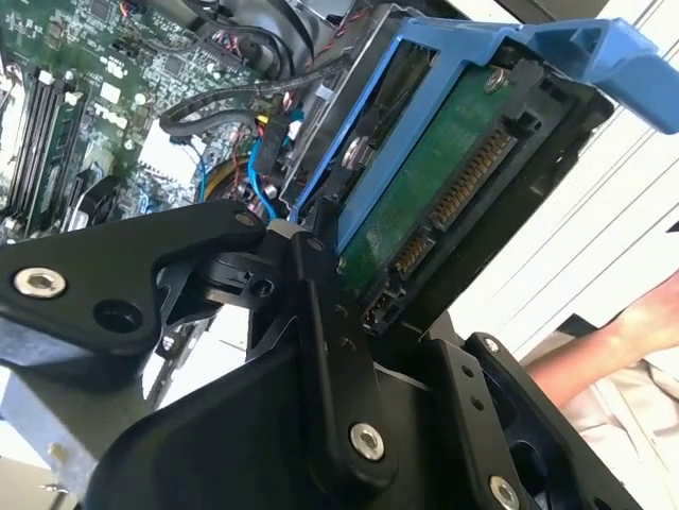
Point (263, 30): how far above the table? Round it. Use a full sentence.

Point (263, 30) is 0 centimetres above the table.

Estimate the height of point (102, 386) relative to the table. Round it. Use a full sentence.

Measured up from the table, point (102, 386) is at 30 centimetres.

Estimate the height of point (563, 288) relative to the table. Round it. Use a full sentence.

Point (563, 288) is 0 centimetres above the table.

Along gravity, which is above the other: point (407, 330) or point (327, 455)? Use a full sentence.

The one that's higher is point (327, 455).

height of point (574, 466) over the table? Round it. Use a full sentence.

Measured up from the table, point (574, 466) is at 30 centimetres.

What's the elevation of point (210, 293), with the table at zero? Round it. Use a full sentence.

Point (210, 293) is 26 centimetres above the table.

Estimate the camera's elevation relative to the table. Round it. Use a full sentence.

The lens's height over the table is 35 centimetres.

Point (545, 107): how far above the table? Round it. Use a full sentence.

Point (545, 107) is 26 centimetres above the table.

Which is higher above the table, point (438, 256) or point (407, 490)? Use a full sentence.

Of point (438, 256) and point (407, 490), point (407, 490) is higher.

